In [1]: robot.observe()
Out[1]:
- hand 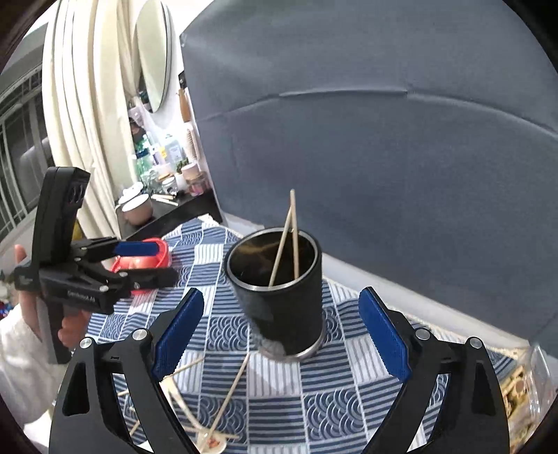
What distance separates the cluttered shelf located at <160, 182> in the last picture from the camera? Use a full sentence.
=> In camera coordinates, the cluttered shelf located at <160, 182> in the last picture has a depth of 0.780m.
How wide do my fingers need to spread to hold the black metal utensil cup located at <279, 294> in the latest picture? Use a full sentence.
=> Side to side, the width of the black metal utensil cup located at <279, 294> in the latest picture is about 0.090m.
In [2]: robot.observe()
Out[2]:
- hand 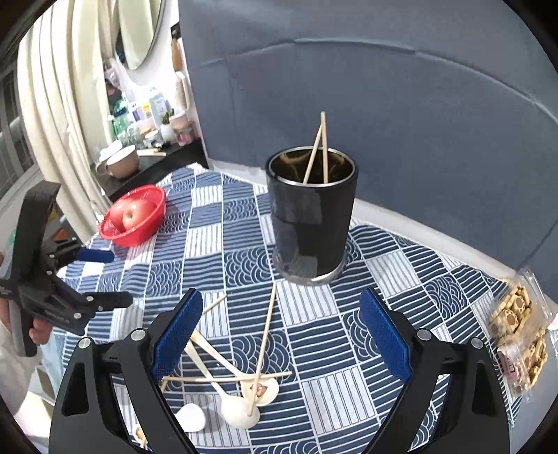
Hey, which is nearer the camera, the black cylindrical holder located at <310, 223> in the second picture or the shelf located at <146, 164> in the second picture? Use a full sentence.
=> The nearer to the camera, of the black cylindrical holder located at <310, 223> in the second picture and the shelf located at <146, 164> in the second picture, is the black cylindrical holder.
